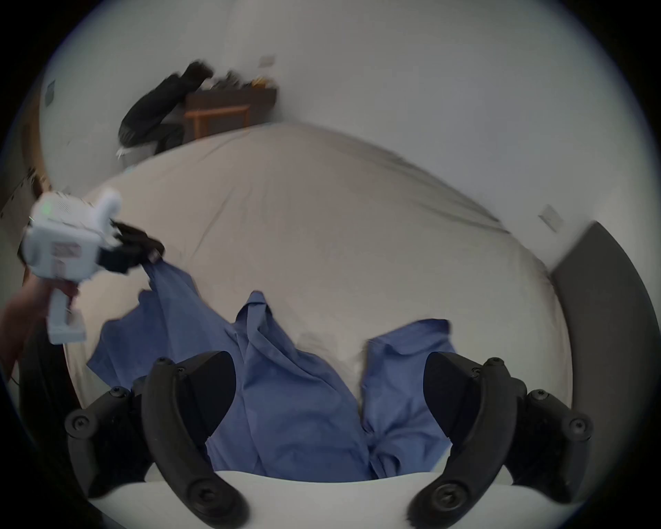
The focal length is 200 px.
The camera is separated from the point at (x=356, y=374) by 9.7 inches.
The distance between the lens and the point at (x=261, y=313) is 10.1 inches.
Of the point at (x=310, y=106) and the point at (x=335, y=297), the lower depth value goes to the point at (x=335, y=297).
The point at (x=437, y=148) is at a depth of 33.3 inches.
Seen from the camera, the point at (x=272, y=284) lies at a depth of 12.2 inches.
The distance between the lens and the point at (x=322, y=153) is 29.4 inches.
